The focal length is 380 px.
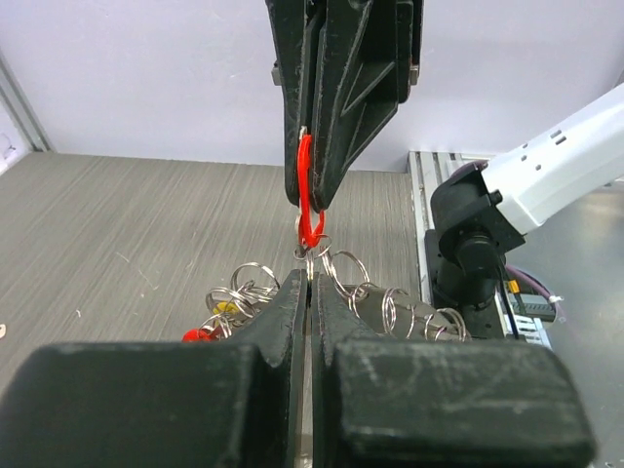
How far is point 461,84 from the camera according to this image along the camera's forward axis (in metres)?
0.592

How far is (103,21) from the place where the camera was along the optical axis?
592 millimetres

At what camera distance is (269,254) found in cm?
50.4

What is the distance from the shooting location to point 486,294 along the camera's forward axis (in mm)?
405

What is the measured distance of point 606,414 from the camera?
34.3 cm

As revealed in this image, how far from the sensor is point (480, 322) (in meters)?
0.409

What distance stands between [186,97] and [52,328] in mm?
425

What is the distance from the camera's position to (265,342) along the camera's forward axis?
0.079 m

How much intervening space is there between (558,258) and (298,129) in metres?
0.468

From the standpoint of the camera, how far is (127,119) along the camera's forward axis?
0.708m

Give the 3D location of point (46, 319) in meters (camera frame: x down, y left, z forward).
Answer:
(0.097, 0.308, 0.438)

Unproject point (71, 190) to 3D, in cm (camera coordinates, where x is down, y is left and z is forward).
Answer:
(-7.4, 39.5, 62.2)

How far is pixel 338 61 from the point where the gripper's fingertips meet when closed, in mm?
84

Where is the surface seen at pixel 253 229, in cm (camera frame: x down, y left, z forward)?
(-0.8, 8.2, 54.2)

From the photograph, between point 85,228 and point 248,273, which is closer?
point 248,273

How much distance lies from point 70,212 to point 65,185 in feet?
0.262

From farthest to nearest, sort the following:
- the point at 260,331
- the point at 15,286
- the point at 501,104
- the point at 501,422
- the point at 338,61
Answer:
the point at 501,104, the point at 15,286, the point at 338,61, the point at 260,331, the point at 501,422

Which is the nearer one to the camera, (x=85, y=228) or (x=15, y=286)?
(x=15, y=286)

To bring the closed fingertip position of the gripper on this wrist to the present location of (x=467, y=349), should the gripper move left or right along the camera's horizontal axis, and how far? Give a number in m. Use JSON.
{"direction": "right", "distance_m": 0.016}

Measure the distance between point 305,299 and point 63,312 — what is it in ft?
1.456

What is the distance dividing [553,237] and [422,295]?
0.713ft

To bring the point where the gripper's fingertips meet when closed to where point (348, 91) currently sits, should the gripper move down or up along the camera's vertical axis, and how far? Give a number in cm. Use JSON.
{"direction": "up", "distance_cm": 7.8}

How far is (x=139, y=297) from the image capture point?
1.501ft

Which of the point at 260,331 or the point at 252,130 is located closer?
the point at 260,331

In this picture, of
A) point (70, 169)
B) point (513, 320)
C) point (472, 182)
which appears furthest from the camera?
point (70, 169)

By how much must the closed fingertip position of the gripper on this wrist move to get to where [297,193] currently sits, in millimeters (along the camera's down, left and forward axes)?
(-34, 4, 6)

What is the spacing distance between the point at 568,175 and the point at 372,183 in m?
0.333
